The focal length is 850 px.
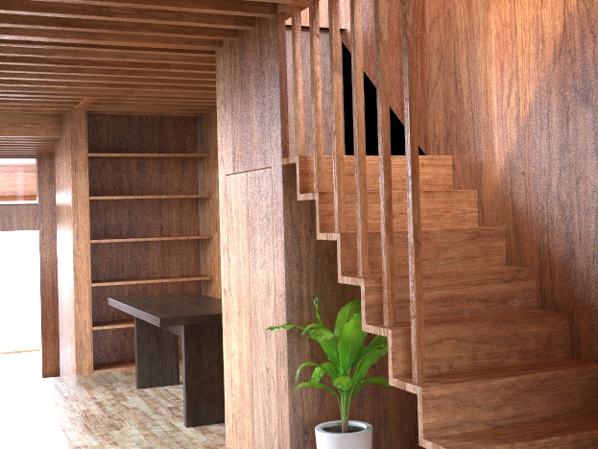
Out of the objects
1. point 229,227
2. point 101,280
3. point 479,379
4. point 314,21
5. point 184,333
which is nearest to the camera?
point 479,379

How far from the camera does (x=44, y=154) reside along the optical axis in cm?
969

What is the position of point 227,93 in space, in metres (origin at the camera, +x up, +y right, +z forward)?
(0.74, -0.40, 4.77)

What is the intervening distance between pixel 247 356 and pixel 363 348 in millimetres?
963

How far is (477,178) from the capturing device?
4015mm

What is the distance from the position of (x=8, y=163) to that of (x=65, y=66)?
184 inches

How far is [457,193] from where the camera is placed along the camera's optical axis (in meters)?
3.98

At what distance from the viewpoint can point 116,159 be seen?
7.91 metres

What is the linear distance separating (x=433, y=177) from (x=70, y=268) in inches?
170

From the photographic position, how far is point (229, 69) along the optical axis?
4730 millimetres

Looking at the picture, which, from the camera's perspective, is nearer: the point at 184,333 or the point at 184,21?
the point at 184,21

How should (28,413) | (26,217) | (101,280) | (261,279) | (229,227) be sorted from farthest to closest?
(26,217) > (101,280) > (28,413) > (229,227) > (261,279)

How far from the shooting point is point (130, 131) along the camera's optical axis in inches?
313

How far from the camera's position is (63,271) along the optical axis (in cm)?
790

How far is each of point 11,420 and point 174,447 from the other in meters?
1.45

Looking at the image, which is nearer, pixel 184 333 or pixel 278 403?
pixel 278 403

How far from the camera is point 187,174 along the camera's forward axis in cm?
817

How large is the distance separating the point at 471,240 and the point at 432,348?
0.73 metres

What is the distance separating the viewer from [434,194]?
393 cm

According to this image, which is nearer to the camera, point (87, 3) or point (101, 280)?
point (87, 3)

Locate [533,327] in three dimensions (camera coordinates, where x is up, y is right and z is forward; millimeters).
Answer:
(-411, 934, 3395)

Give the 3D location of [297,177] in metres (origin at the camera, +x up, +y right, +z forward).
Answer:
(0.22, -0.01, 3.90)

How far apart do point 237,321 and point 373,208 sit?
1300 mm
